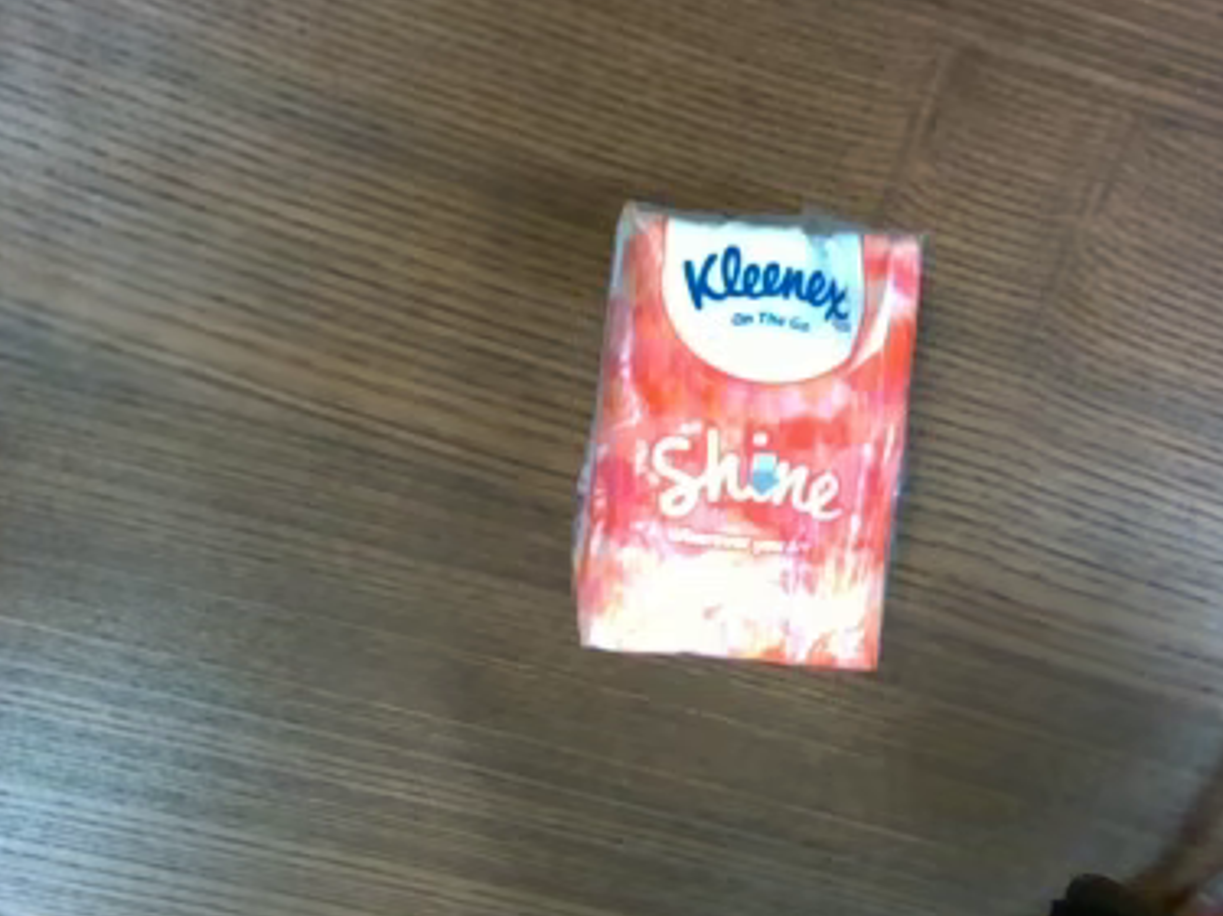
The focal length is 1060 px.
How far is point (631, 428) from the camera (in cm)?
17.7
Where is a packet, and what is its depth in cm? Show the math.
Location: (761, 317)
Endpoints: (721, 655), (769, 221)
Apparent size = sqrt((769 - 721)**2 + (655 - 221)**2) = 437 px
True size ~ 7.2 cm
Distance = focal length * true size / apparent size = 1060 * 7.2 / 437 = 17.5 cm
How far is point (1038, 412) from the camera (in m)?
0.208
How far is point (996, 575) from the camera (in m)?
0.215
